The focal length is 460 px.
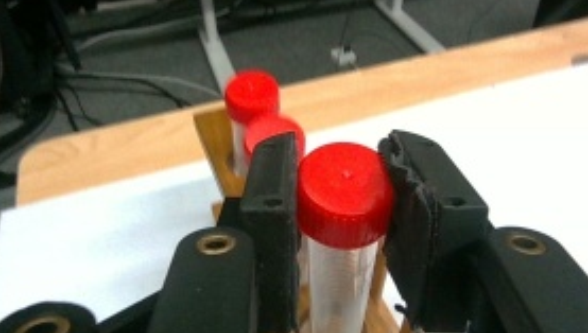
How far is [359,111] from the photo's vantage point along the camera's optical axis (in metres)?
0.417

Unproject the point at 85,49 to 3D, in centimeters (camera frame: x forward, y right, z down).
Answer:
(173.2, -78.3, -44.0)

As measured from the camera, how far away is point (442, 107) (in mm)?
388

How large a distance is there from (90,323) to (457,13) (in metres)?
2.052

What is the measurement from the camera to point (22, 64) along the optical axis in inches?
48.60

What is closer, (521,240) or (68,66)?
(521,240)

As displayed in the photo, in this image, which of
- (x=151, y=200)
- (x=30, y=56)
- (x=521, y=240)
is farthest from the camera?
(x=30, y=56)

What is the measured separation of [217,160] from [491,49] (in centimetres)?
39.1

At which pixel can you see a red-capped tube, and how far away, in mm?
[340, 257], 96 mm

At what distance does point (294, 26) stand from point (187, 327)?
1863 mm

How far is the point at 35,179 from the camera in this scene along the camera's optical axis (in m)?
0.361

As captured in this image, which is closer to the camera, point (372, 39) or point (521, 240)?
point (521, 240)

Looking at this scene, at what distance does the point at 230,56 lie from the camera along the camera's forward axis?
166.4 centimetres

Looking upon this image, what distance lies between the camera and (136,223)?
29.9 cm

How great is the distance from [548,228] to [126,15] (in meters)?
1.934

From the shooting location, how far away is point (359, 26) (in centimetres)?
181.2

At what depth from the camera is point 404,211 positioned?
8.9 cm

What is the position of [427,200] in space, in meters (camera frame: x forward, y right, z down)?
(0.079, 0.023, 0.006)
